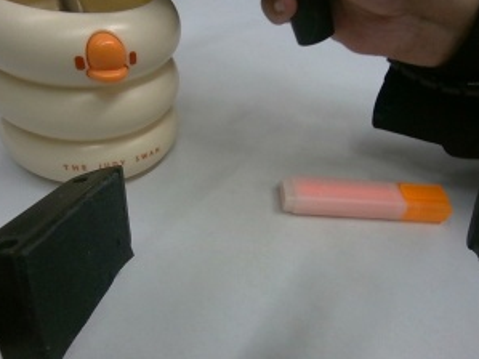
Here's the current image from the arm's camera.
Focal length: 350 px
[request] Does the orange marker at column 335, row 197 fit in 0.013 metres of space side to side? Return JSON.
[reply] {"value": false}
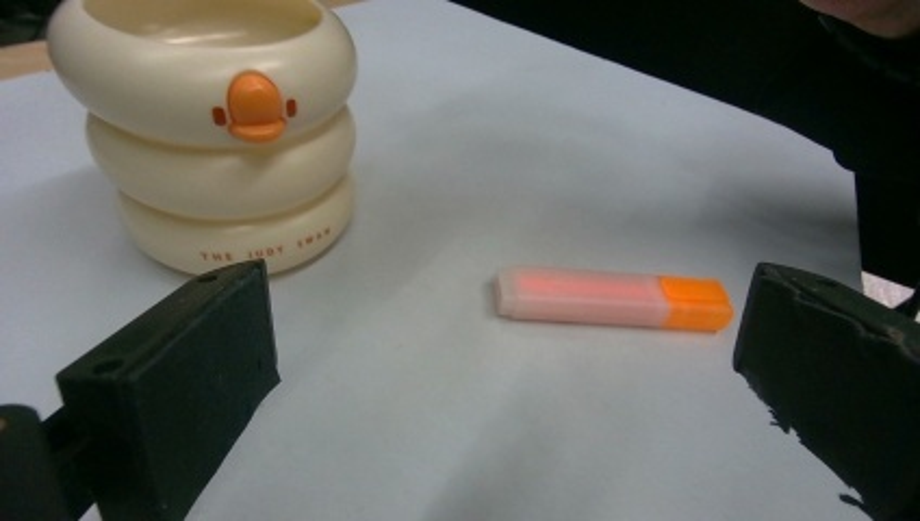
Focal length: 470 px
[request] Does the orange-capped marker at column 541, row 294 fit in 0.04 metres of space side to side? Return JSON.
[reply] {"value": true}
